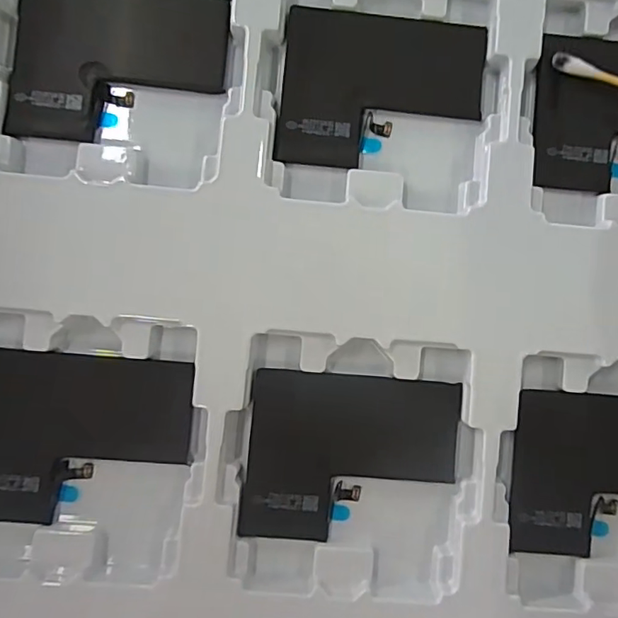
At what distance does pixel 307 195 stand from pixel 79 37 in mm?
103

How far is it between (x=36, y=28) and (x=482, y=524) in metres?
0.24

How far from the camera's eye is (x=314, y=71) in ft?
0.64

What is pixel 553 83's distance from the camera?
190mm

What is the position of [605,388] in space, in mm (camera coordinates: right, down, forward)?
(118, 30, 201)

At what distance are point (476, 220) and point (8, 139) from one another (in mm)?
175

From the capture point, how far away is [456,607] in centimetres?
19.3

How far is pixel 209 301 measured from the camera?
0.19 metres

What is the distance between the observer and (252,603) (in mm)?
196

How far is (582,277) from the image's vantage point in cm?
18.7

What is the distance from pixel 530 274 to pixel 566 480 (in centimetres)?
8.1

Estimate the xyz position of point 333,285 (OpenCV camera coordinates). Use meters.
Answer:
(0.010, -0.010, 0.192)

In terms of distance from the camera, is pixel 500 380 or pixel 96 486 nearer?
pixel 500 380

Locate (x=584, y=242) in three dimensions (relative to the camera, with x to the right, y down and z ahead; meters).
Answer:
(0.104, -0.026, 0.186)

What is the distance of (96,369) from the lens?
278mm

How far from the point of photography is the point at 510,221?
18.7 cm

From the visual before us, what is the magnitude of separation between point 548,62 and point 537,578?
0.658 feet

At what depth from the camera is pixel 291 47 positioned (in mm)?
197

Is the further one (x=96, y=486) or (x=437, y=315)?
(x=96, y=486)

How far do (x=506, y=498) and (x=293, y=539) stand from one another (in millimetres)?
82
